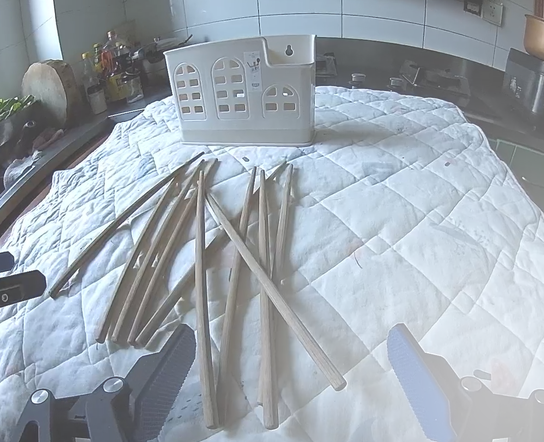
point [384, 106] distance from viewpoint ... 47.3cm
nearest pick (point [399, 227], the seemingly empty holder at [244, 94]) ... point [399, 227]
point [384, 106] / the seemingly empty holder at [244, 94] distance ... 29.3cm
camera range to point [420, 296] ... 16.9cm
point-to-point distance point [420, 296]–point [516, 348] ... 8.3cm
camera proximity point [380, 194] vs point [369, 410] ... point [369, 410]
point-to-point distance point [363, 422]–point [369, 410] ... 0.8cm
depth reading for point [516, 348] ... 12.1cm
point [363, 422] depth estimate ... 11.1cm
